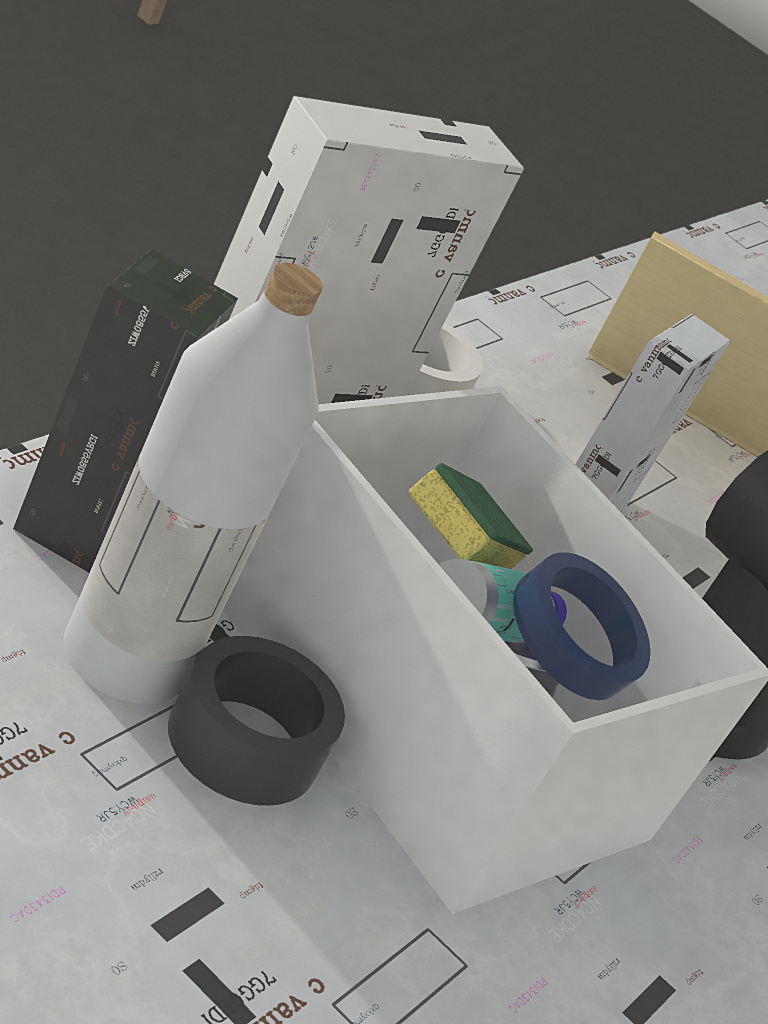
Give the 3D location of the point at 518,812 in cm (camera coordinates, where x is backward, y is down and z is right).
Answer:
(-111.4, 18.2, 8.1)

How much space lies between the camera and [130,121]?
3.690 m

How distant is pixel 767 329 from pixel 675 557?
0.231 metres

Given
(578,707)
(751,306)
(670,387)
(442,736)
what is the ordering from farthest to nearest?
(751,306), (670,387), (578,707), (442,736)

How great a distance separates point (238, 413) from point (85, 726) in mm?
240

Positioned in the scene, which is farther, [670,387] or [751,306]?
[751,306]

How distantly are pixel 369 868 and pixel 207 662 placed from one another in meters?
0.167

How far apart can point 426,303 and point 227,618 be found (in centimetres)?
32.1

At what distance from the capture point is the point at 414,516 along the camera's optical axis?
140.0 cm

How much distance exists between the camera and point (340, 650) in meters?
1.217

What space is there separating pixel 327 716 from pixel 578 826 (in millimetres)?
178

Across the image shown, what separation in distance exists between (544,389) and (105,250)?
5.547 ft

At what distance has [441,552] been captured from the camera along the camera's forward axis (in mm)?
1413

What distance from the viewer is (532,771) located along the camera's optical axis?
3.613ft

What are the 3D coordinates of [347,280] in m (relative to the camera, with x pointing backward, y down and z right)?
(-1.400, -0.176, -0.028)

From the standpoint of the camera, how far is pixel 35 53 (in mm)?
3749

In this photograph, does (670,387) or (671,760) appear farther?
(670,387)

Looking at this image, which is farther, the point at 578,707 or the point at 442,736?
the point at 578,707

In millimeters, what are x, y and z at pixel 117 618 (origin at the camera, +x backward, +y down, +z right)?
(-1160, 67, -168)

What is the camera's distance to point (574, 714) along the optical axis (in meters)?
1.332

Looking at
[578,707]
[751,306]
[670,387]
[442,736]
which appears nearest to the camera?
[442,736]

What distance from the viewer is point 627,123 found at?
483.6cm

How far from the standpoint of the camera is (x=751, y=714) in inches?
55.47
